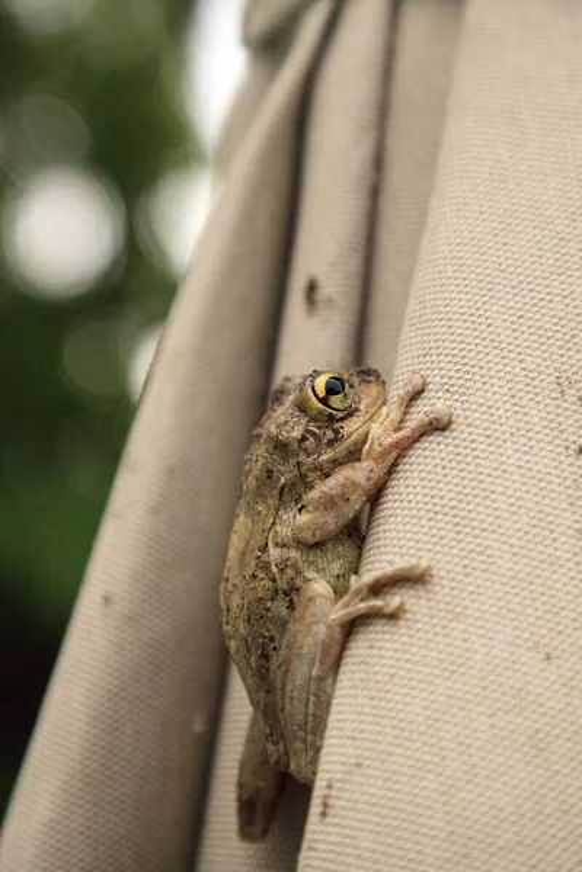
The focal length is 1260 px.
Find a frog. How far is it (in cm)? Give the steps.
Position in the image: (307, 563)
Opposite edges: (250, 837), (355, 366)
Apparent size = √((355 − 250)² + (837 − 366)²) = 483 px
Real size ≈ 6.2 cm
Distance = focal length × real size ÷ apparent size = 1260 × 6.2 ÷ 483 = 16.2 cm
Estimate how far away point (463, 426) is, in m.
0.14
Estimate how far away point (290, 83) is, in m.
0.19
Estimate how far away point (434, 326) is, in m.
0.15
